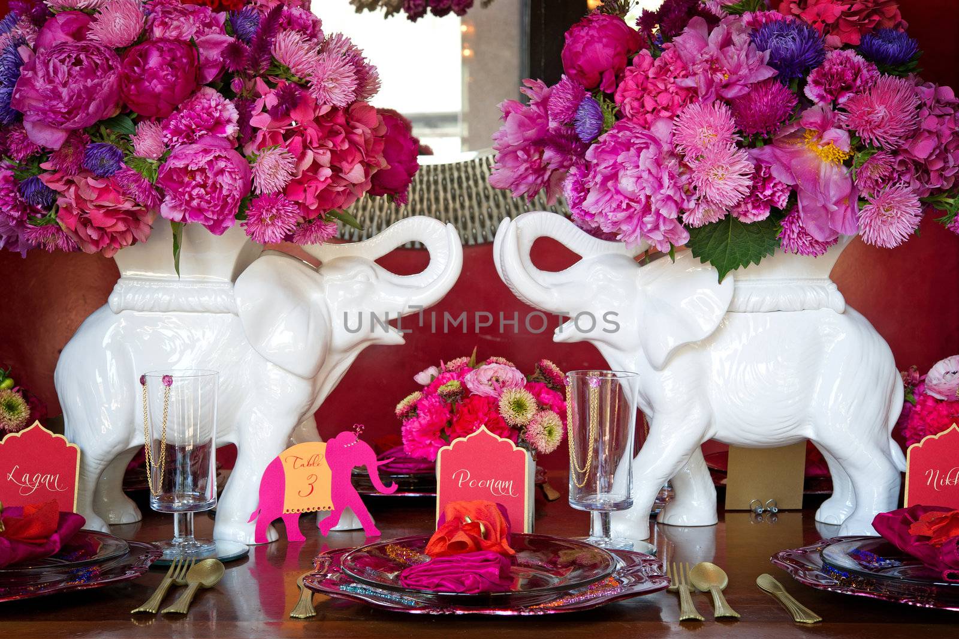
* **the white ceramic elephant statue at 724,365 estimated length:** 0.5 meters
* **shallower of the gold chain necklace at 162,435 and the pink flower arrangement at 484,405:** The gold chain necklace
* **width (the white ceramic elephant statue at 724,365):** 0.3 meters
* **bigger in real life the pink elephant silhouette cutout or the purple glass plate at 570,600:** The purple glass plate
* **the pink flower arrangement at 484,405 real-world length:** 0.2 meters
